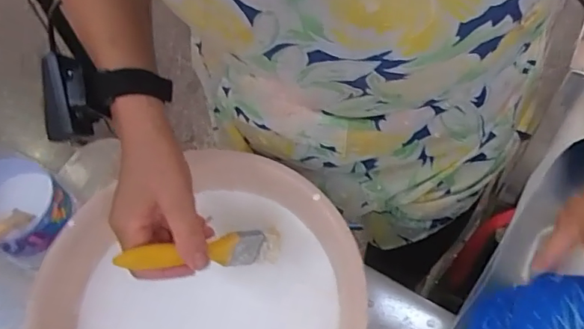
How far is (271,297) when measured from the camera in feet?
1.780

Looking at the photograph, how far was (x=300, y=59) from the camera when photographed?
307mm

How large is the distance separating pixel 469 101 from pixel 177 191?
28.6 centimetres

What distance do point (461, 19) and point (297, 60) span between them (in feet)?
0.338

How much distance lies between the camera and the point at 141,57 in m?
0.428

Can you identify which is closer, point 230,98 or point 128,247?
point 128,247

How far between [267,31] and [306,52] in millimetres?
27

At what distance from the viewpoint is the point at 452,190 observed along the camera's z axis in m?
0.588

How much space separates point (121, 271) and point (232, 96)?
0.729ft

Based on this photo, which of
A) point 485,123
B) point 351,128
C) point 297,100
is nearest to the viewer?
point 297,100

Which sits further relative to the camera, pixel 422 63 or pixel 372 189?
pixel 372 189

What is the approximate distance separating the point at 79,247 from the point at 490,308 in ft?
1.395

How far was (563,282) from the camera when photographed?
478 mm

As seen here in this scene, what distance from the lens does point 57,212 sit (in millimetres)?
573

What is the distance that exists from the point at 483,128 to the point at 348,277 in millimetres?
206

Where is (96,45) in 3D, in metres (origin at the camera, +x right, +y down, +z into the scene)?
(-0.158, -0.096, 0.409)

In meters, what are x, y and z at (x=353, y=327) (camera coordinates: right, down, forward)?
(0.058, 0.155, 0.475)

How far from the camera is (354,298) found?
0.484 meters

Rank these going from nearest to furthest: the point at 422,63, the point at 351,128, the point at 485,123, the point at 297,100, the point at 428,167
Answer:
the point at 422,63 < the point at 297,100 < the point at 351,128 < the point at 485,123 < the point at 428,167

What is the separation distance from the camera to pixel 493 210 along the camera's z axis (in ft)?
1.984

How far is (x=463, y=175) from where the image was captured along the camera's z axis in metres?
0.581

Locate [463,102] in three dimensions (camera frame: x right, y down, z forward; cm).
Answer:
(16.4, -6.0, 47.5)

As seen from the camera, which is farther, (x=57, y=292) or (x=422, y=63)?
(x=57, y=292)
